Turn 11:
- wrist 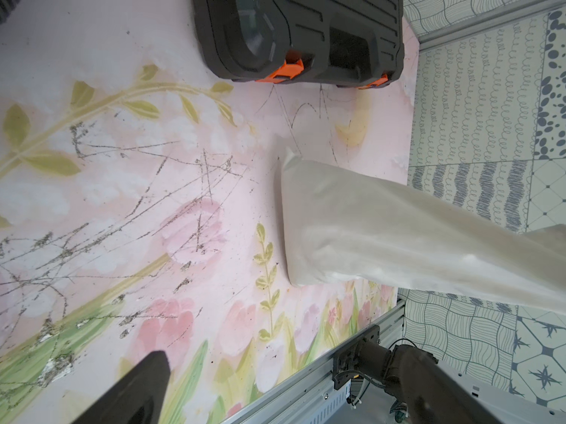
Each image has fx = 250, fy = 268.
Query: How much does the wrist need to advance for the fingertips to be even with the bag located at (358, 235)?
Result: 17.7 cm
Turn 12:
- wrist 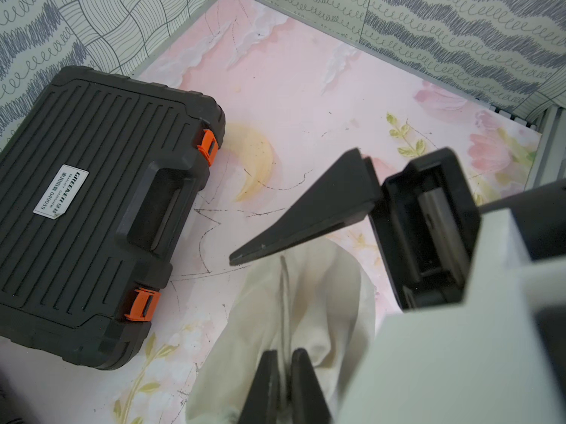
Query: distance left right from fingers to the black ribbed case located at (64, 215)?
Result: 28.1 cm to the left
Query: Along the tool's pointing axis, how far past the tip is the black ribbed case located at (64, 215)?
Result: 23.1 cm
